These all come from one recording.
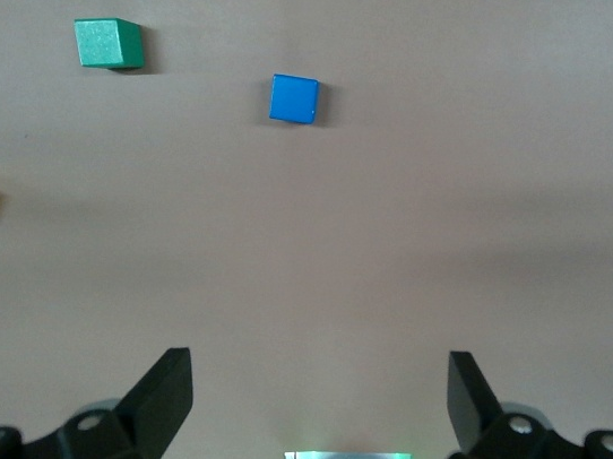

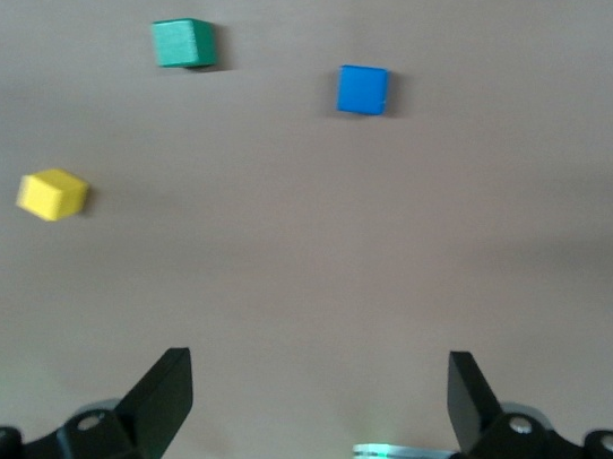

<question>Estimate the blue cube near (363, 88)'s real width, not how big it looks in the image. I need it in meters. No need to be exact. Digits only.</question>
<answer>0.06</answer>
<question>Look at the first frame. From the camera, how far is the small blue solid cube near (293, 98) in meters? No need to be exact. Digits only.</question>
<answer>0.50</answer>
